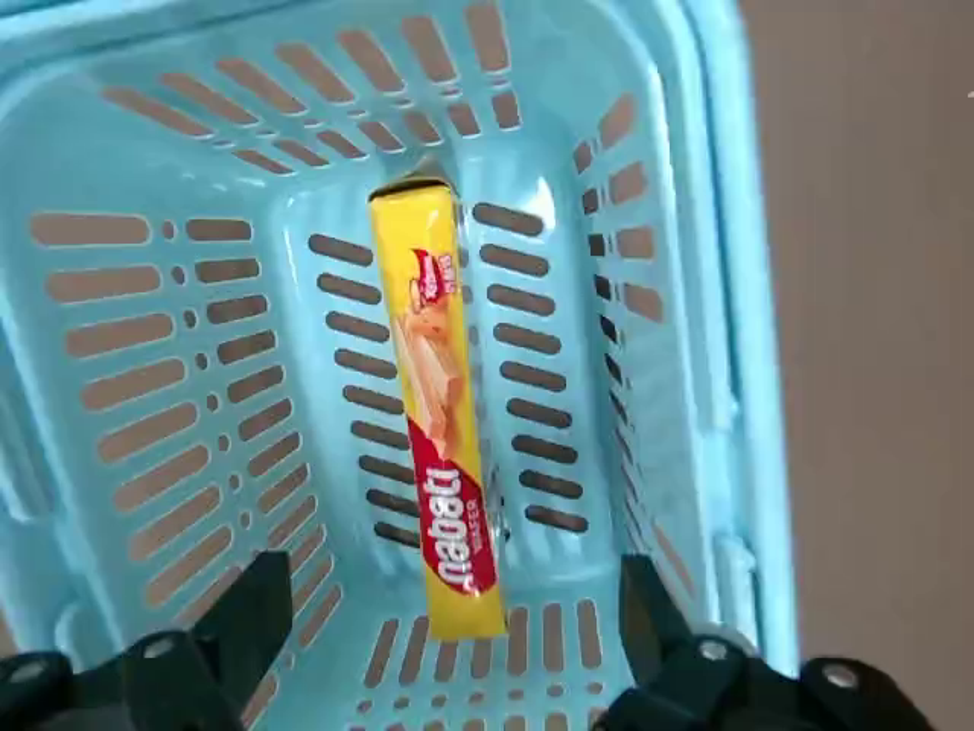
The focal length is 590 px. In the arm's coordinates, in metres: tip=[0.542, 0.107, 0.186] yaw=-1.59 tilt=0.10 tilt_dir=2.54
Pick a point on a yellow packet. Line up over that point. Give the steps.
Yellow packet: at (440, 472)
Going straight down, the gripper lands at: (485, 448)
Offset right in the image ≈ -0.019 m
Offset up in the image ≈ -0.008 m
Image right, in the arm's axes = (cos(yaw), sin(yaw)) = (cos(-1.59), sin(-1.59)) = (-0.019, -1.000)
Image up, in the arm's axes = (-sin(yaw), cos(yaw)) = (1.000, -0.019)
Move = offset right × image right + offset up × image up = -0.019 × (-0.019, -1.000) + (-0.008) × (1.000, -0.019) = (-0.008, 0.019) m
Target = tip + move = (0.542, 0.107) + (-0.008, 0.019) = (0.534, 0.126) m
Length of the move = √((-0.008)² + 0.019²) = 0.021 m
Lined up to begin with (within 0.02 m)? 0.021 ≥ 0.02, so no
